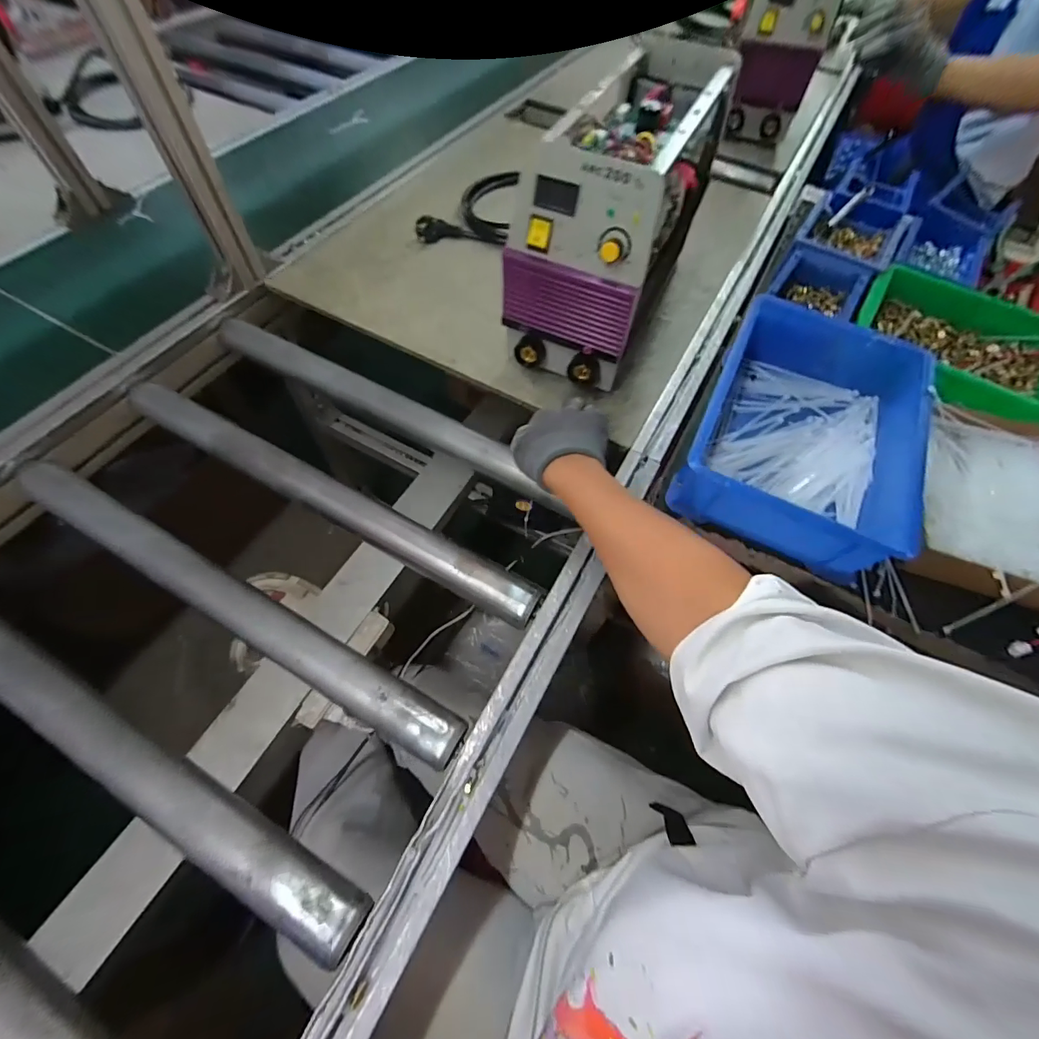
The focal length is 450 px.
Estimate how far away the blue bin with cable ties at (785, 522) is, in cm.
51.0
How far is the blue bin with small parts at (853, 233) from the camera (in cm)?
67.1
